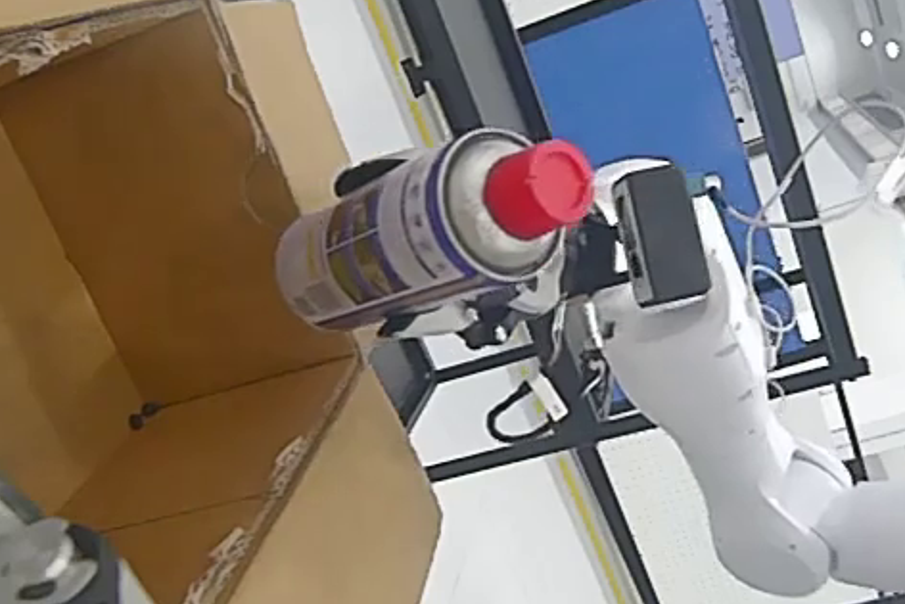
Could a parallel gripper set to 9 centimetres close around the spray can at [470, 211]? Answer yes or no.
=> Yes
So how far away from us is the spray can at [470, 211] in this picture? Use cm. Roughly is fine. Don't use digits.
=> Thirty-six centimetres
